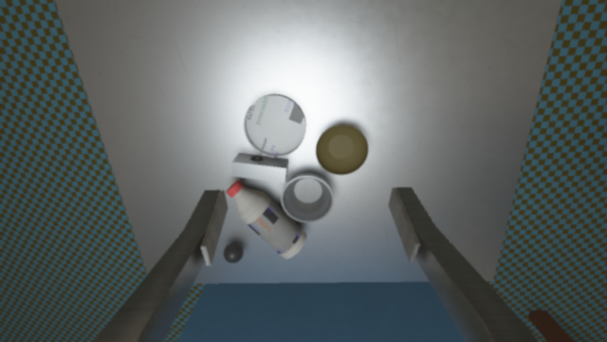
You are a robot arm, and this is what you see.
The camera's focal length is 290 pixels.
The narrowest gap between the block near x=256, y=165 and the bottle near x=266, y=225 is 14 millimetres.
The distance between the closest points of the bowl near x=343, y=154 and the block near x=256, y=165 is 50 millimetres.
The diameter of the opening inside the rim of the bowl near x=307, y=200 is 85 millimetres.
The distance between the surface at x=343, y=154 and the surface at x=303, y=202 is 119 millimetres.
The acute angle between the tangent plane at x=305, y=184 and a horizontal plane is 0°.
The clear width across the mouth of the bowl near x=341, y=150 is 85 millimetres.
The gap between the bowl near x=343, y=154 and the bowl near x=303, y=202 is 13 millimetres.
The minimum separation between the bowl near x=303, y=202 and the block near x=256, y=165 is 5 millimetres.
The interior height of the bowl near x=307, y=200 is 35 millimetres.
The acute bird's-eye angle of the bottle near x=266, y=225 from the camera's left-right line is 48°.
